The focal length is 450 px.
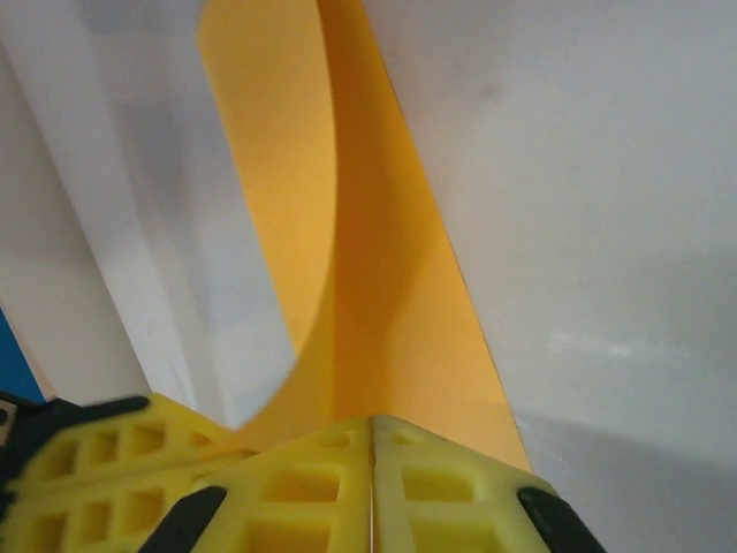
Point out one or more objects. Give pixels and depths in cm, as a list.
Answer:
- sheet [380,288]: 15.6 cm

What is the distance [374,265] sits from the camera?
15.4 centimetres

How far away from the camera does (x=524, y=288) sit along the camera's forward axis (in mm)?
113

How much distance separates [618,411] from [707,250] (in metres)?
0.04

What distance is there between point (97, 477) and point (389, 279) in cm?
10.1

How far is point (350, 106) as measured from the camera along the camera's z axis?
0.446 feet

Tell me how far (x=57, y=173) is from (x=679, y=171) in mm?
788

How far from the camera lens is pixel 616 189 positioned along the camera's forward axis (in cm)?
8.8

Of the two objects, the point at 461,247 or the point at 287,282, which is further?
the point at 287,282

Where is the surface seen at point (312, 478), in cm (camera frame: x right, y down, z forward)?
(-0.9, 3.2, 7.2)

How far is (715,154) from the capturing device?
0.07 meters

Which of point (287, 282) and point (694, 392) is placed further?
point (287, 282)

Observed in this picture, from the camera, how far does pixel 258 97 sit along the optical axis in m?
0.17

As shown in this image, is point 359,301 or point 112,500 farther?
point 359,301

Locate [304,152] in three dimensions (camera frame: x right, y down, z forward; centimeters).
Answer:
(-2.2, -4.5, 16.3)

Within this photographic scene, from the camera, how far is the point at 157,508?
120 millimetres

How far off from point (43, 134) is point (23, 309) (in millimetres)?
251

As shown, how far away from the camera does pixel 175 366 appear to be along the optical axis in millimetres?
490
